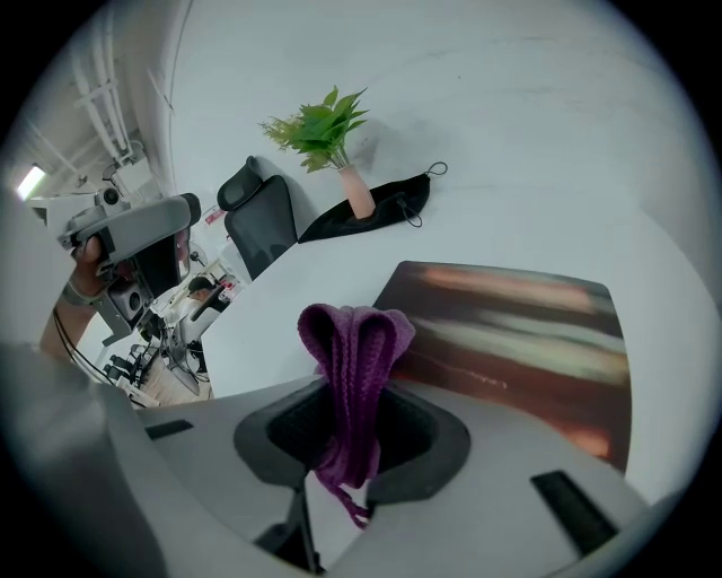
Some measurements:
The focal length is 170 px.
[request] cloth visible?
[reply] Yes.
